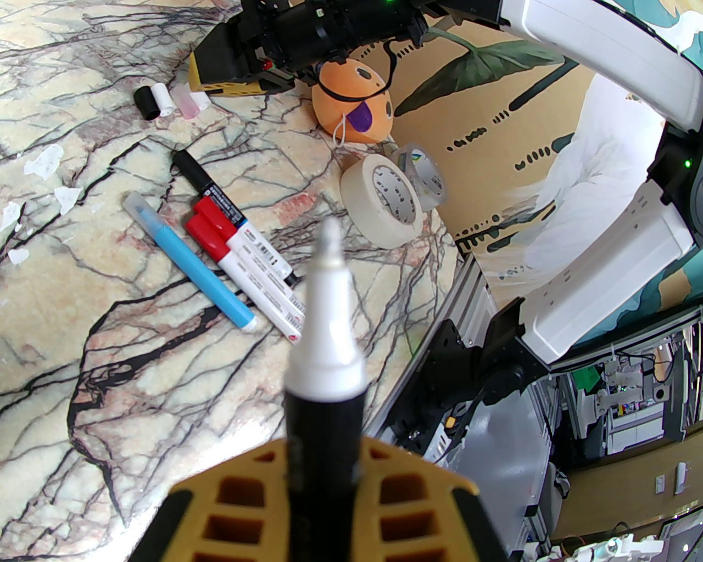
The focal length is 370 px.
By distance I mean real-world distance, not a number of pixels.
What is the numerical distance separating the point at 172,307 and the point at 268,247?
0.310 ft

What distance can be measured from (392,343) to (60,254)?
1.072 feet

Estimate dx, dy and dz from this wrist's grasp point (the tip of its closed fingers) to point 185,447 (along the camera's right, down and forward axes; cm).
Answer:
(-8.3, 7.0, 11.5)

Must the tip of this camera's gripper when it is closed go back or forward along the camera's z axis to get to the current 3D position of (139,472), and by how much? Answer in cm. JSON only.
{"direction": "forward", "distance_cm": 8.7}

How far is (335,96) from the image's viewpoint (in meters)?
0.371

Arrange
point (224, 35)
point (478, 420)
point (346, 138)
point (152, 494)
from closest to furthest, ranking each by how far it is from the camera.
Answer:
point (152, 494) → point (224, 35) → point (346, 138) → point (478, 420)

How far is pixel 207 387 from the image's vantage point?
0.234 m

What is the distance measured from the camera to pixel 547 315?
0.906ft

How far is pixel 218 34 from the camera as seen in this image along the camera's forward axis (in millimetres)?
239

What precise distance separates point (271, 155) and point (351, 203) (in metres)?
0.106

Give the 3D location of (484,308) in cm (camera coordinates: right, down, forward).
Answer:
(29.1, 6.9, 60.1)

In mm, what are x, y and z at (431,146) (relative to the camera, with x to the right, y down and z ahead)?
(198, -218, 604)

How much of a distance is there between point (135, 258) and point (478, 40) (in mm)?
591

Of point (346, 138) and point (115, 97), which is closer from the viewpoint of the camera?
point (115, 97)

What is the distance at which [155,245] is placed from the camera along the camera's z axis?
0.799 feet

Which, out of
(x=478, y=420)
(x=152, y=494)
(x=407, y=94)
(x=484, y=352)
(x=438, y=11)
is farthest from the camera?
(x=407, y=94)

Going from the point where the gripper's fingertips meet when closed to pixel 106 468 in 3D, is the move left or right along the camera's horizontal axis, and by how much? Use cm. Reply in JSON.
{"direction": "left", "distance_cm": 12.3}

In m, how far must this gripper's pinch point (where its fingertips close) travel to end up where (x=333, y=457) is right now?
0.043

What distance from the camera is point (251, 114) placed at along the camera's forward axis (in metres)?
0.360

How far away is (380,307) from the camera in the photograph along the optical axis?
39.4 cm

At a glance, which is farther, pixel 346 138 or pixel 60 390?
pixel 346 138

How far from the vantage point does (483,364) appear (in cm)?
33.6

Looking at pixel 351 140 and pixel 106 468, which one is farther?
pixel 351 140

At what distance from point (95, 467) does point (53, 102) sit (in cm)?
27.0

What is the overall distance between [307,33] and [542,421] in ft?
2.929

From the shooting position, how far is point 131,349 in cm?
20.7

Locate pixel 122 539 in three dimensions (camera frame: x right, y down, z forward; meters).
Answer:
(-0.122, 0.167, 0.149)
